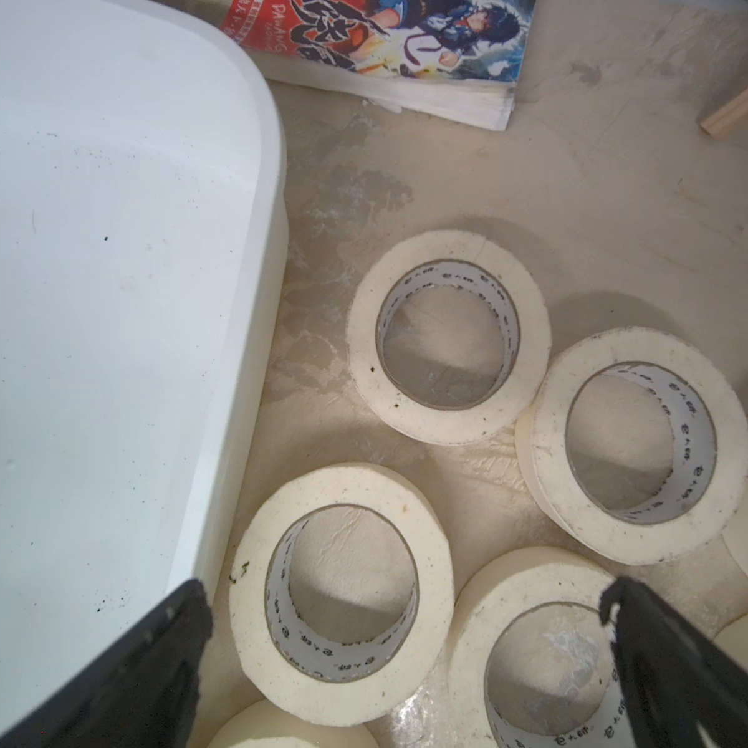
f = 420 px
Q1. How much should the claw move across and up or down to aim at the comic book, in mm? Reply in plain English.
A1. Go 6 millimeters right and 137 millimeters up.

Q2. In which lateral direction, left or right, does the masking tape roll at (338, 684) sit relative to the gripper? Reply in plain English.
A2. The masking tape roll at (338, 684)? left.

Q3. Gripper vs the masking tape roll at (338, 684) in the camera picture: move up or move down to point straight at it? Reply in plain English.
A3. Needs to go down.

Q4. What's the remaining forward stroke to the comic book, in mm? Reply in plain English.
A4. Roughly 274 millimeters.

